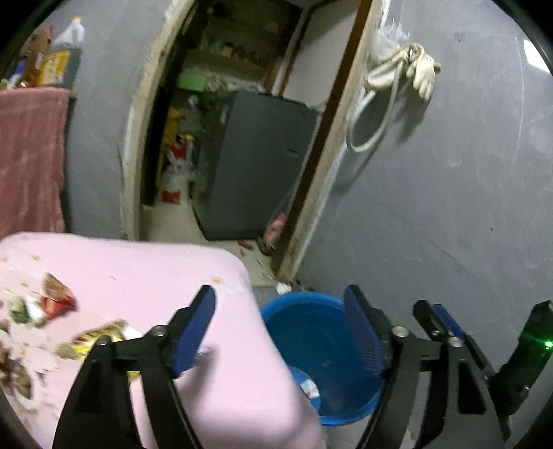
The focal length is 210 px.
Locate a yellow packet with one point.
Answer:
[84,348]

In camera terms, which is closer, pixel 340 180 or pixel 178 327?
pixel 178 327

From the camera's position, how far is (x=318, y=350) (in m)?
0.459

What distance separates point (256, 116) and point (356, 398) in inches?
44.40

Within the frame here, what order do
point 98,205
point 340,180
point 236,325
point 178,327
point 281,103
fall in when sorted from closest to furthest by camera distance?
point 178,327 → point 236,325 → point 98,205 → point 340,180 → point 281,103

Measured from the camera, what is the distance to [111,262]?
208mm

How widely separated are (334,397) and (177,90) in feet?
6.192

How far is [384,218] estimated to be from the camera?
27.84 inches

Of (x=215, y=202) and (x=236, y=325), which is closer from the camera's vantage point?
(x=236, y=325)

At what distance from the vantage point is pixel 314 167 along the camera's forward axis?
2.819 ft

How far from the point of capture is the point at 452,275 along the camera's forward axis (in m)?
0.464

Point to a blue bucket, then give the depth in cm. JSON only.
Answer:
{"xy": [304, 331], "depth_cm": 44.6}

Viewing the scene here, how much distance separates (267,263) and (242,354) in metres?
1.015

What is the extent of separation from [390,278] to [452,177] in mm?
410

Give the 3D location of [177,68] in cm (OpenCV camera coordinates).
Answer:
(-65.3, -106.4, 94.6)

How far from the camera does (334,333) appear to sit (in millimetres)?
427

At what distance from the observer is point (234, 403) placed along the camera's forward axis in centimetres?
12.5

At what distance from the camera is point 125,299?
0.175 meters

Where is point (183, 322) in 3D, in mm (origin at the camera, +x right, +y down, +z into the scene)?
(-40, 38, 77)
